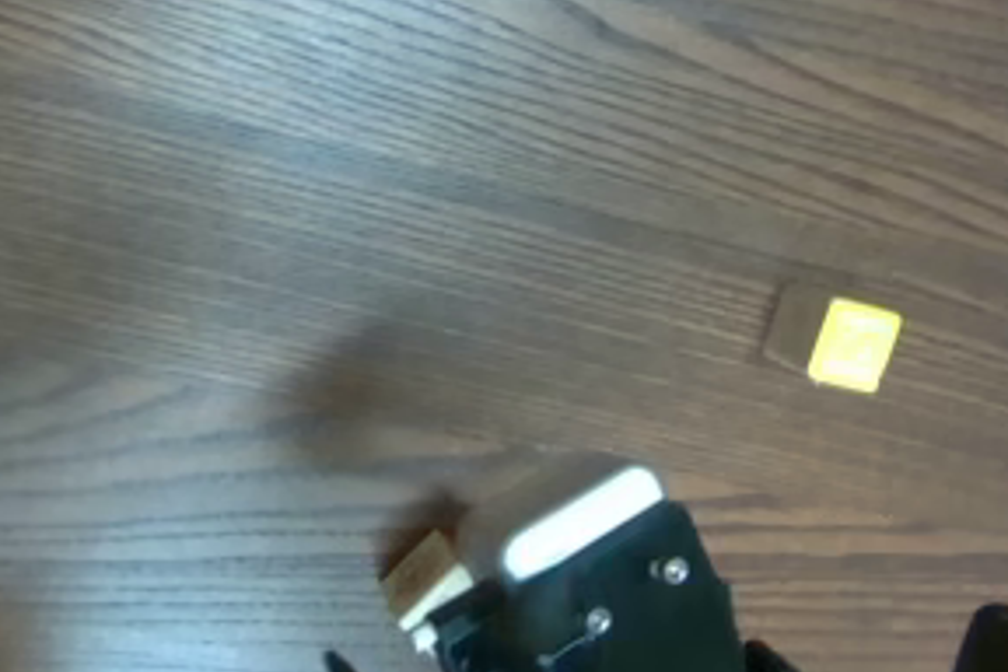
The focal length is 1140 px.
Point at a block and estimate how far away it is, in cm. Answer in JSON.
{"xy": [834, 334], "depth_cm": 39.7}
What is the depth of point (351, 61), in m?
0.38
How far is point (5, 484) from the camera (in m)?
0.38
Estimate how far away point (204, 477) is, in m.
0.40
